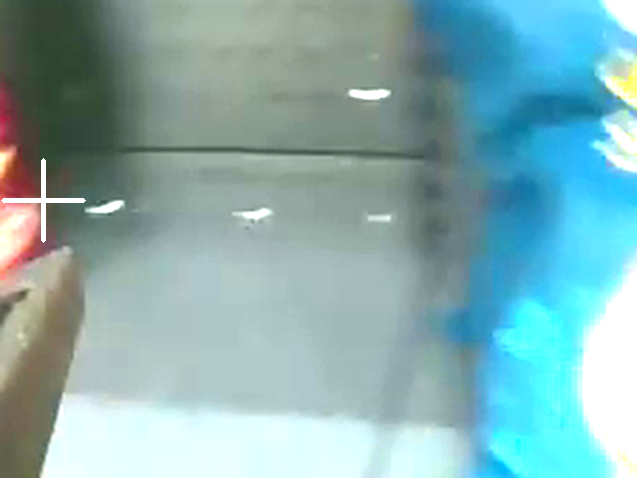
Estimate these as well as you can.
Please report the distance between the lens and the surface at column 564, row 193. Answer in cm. Around 31.7 centimeters.
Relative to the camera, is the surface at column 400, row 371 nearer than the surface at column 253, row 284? Yes.
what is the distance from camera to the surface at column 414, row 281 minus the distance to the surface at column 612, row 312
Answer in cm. Around 17.0 centimeters.
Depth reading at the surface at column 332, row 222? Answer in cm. Around 52.2 centimeters.
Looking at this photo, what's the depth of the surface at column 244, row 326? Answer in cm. Around 46.4 centimeters.
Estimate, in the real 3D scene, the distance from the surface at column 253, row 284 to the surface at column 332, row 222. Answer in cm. Around 6.2 centimeters.
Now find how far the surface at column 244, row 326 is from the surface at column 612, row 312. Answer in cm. Around 21.1 centimeters.
